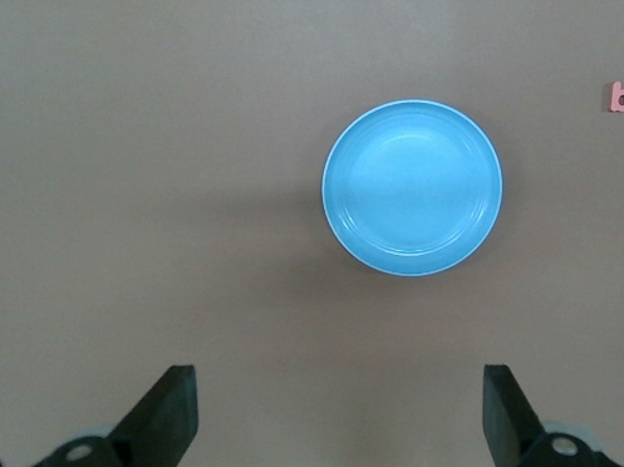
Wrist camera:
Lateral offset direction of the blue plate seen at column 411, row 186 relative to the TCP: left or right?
Right, that's it.
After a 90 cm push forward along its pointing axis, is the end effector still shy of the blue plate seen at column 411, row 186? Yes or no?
No
